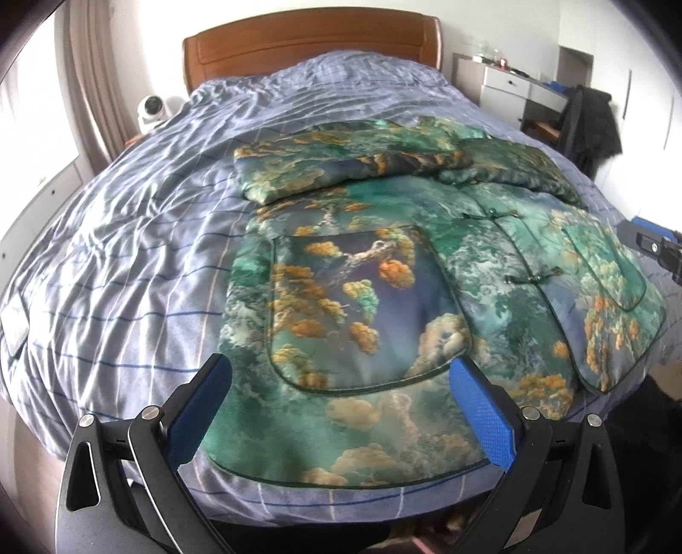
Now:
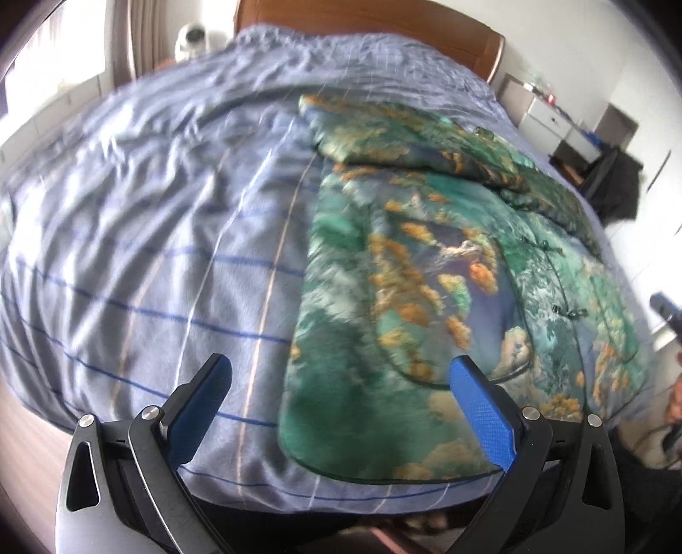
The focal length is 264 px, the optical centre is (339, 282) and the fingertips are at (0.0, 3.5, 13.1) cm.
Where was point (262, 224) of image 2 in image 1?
[196, 280]
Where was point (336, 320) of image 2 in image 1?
[236, 347]
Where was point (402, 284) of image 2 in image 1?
[297, 303]
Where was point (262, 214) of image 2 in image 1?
[197, 271]
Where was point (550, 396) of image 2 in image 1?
[514, 380]
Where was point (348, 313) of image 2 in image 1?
[244, 340]
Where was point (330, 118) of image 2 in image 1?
[251, 165]
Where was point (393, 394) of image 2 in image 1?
[288, 404]
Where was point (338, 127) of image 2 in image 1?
[256, 172]
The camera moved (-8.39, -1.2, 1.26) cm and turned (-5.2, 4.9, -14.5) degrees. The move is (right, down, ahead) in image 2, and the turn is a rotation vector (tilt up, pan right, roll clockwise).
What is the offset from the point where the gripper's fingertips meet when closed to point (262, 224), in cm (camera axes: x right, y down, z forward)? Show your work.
Match in image 1: (196, 280)
Lens distortion: too large to triangulate
Depth by eye ~ 19.5 cm
Right of the camera ~ -6.0 cm
Down from the camera ~ -4.5 cm
From the fingertips = (right, down, depth) - fingertips = (-6.0, -4.5, 19.5) - (0.0, 3.5, 13.1) = (-6.0, -8.0, 6.4) cm
Between the fingers? no
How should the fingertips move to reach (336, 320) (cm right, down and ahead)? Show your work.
Match in image 1: (236, 347)
Lens distortion: too large to triangulate
Depth by eye ~ 13.9 cm
Right of the camera = (x - centre x) * depth / focal length = (336 - 339) * 13.9 / 264 = -0.2 cm
Down from the camera = (y - centre y) * depth / focal length = (320 - 282) * 13.9 / 264 = 2.0 cm
From the fingertips = (right, down, depth) - fingertips = (-0.2, 2.0, 13.9) - (0.0, 3.5, 13.1) = (-0.2, -1.5, 0.8) cm
Between the fingers? maybe
